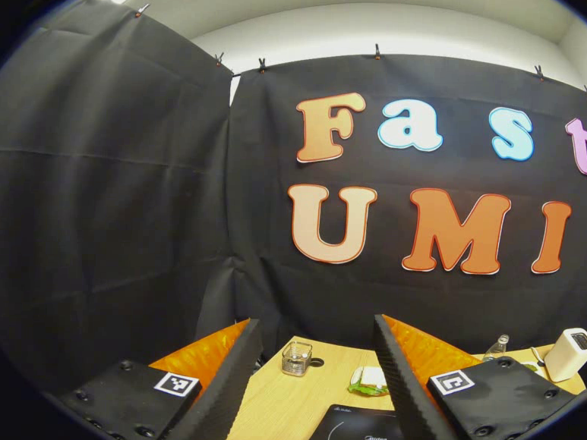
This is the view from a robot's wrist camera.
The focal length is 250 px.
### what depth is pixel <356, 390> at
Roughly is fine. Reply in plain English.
It's about 21 in away.

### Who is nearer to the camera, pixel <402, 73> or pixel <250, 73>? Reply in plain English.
That would be pixel <402, 73>.

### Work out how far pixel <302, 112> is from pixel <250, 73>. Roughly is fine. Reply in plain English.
It's about 15 in.

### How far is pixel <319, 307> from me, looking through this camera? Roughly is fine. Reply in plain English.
Close to 37 in.

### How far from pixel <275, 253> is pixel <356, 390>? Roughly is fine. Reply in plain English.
About 27 in.

